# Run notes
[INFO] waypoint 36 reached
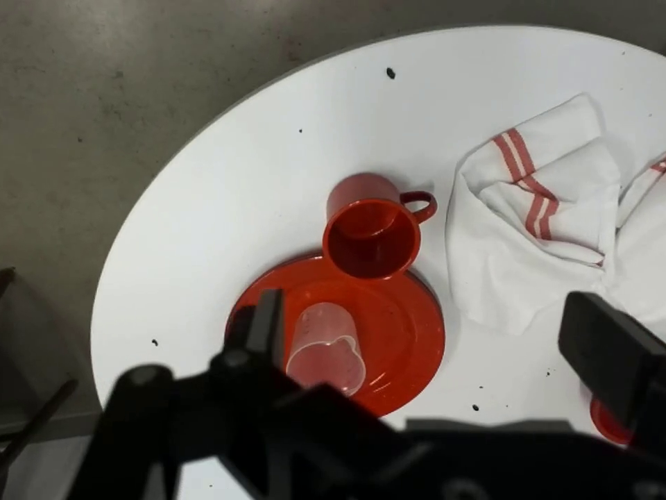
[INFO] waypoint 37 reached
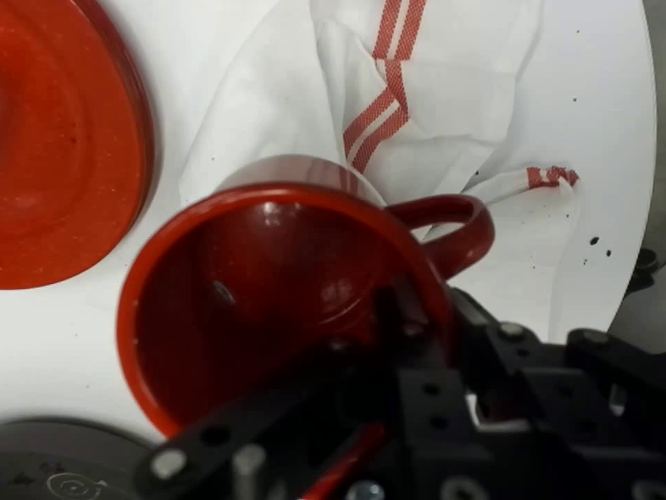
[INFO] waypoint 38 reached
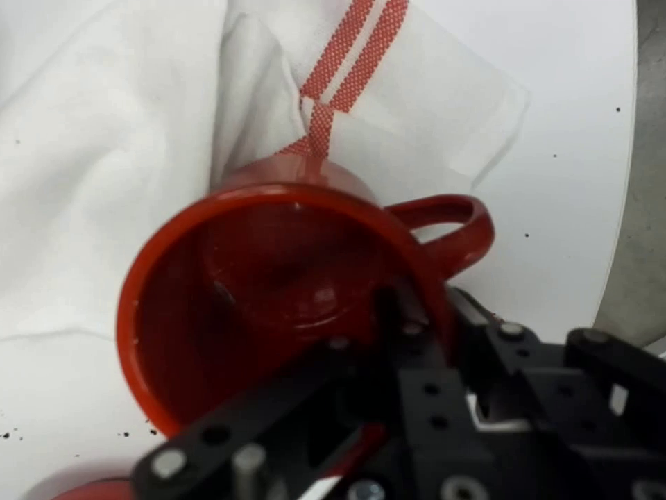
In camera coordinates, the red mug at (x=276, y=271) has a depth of 21.3 cm.
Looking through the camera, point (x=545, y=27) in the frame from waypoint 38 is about 22.6 cm away.
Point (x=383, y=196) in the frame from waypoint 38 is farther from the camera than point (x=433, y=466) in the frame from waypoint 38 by 15.7 cm.
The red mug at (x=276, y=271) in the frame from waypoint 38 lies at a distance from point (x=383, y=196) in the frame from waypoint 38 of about 6.1 cm.
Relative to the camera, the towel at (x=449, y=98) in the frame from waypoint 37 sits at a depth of 31.6 cm.
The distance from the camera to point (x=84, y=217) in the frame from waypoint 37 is 36.6 cm.
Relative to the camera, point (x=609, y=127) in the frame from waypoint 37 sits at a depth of 35.4 cm.
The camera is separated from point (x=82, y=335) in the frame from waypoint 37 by 46.0 cm.
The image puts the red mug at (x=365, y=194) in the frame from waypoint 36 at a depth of 48.0 cm.
